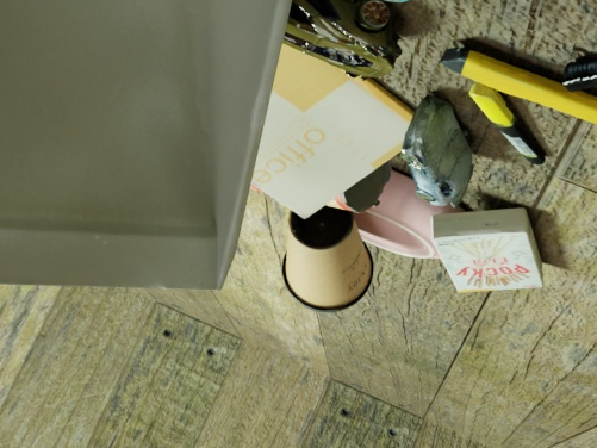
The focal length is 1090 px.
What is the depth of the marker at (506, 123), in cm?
78.6
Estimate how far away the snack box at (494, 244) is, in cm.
102.3
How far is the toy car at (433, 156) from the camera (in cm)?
84.1
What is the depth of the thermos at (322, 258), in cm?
106.2
